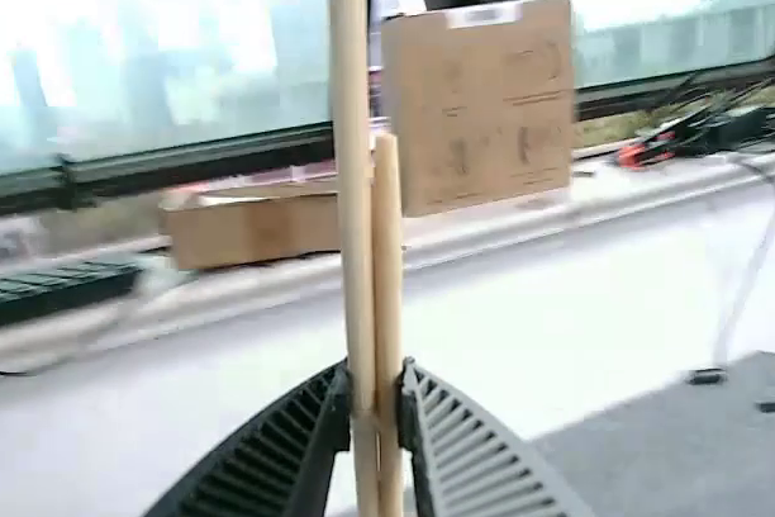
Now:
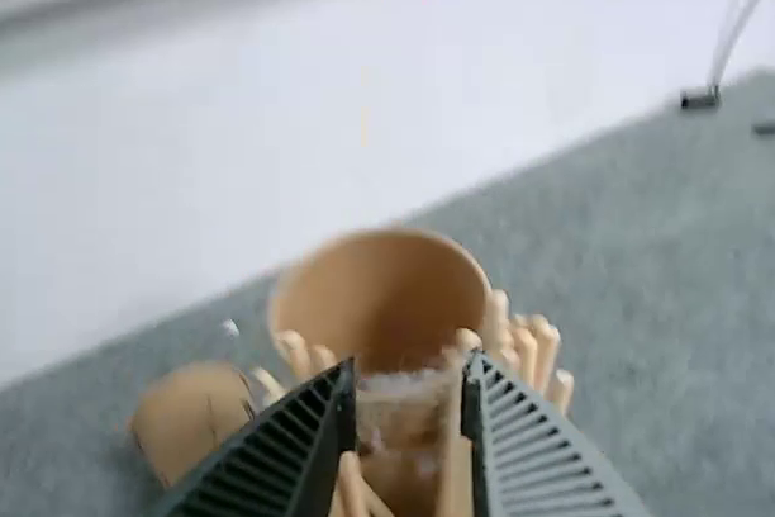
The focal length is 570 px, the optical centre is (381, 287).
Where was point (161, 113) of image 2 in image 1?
[264, 384]
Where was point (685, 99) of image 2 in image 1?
[694, 377]
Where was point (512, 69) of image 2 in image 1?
[538, 352]
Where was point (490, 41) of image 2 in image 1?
[519, 332]
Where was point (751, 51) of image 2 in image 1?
[748, 337]
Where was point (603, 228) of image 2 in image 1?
[628, 494]
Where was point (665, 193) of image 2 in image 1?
[682, 463]
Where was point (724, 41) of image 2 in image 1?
[721, 329]
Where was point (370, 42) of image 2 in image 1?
[425, 334]
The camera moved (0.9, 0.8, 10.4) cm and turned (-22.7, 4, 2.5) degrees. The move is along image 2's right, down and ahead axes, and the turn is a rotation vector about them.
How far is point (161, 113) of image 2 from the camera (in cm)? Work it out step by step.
Same point in image 1: (264, 384)
Lens distortion: small
Without the rotation = (264, 384) rotated by (22.7, -4, -2.5) degrees = (219, 161)
Disparity in x = 219 - 161 = 58 px
Pixels from centre = 219 - 381 = -162 px
Depth = (focal length * move right - pixels from centre * move ahead) / disparity = (570 * 0.9 - (-162) * 10.4) / 58 = (513 - (-1684.8)) / 58 = 2197.8 / 58 = 37.9 cm
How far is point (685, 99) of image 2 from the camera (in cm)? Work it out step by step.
Same point in image 1: (694, 377)
Lens distortion: small
Without the rotation = (694, 377) rotated by (22.7, -4, -2.5) degrees = (648, 136)
Disparity in x = 648 - 685 = -37 px
Pixels from centre = 648 - 381 = 267 px
Depth = (focal length * move right - pixels from centre * move ahead) / disparity = (570 * 0.9 - 267 * 10.4) / (-37) = (513 - 2776.8) / (-37) = -2263.8 / (-37) = 61.2 cm
